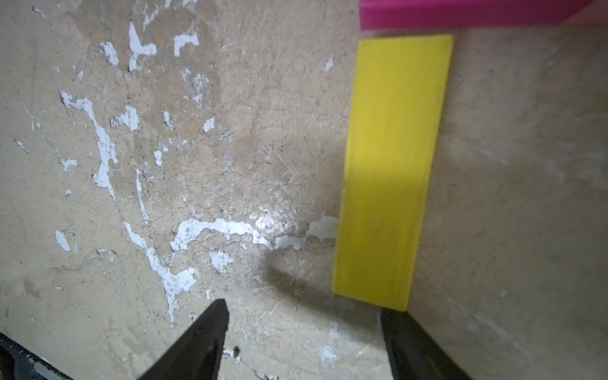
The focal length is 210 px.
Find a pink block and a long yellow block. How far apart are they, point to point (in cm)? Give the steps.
Pink block: at (381, 13), depth ~ 7.1 cm
Long yellow block: at (402, 67), depth ~ 6.9 cm
Difference across the image ~ 1.9 cm
Depth difference = 7.1 - 6.9 = 0.2 cm
Distance = sqrt(difference across the image**2 + depth difference**2) = sqrt(1.9**2 + 0.2**2) = 1.9 cm
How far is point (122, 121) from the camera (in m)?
0.126
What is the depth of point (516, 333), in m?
0.084
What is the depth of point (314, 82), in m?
0.092
